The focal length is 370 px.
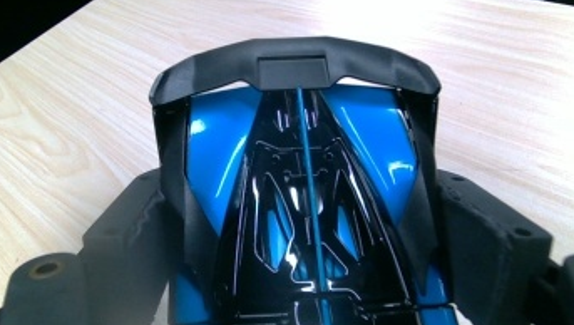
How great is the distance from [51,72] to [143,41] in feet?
0.34

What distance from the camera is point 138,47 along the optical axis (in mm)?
379

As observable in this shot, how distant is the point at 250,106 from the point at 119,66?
0.34 metres

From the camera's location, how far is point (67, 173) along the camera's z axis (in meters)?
0.29

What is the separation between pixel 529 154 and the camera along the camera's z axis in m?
0.24

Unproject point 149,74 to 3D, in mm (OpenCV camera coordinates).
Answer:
(-134, -86, 348)

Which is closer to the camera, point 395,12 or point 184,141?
point 184,141

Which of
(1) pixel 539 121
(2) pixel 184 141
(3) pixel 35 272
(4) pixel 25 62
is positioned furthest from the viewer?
(4) pixel 25 62

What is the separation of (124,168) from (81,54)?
19.2cm

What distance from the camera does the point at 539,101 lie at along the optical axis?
26.5 centimetres

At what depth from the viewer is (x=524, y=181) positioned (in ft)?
0.76

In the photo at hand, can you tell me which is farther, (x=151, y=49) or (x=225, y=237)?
(x=151, y=49)

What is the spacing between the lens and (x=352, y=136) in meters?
0.08

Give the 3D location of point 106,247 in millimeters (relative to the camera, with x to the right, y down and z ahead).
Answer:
(-32, 15, 62)

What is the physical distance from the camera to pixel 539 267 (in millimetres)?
68

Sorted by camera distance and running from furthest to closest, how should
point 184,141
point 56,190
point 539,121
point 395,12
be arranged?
point 395,12, point 56,190, point 539,121, point 184,141

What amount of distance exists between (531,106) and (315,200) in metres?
0.25

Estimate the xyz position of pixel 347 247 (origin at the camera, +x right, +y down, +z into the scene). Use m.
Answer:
(0.012, 0.018, 0.076)

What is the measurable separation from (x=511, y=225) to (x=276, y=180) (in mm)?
46

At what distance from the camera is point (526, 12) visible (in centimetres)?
32.3

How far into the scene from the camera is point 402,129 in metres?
0.08

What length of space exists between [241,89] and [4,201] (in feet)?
0.97

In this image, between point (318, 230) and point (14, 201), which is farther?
point (14, 201)
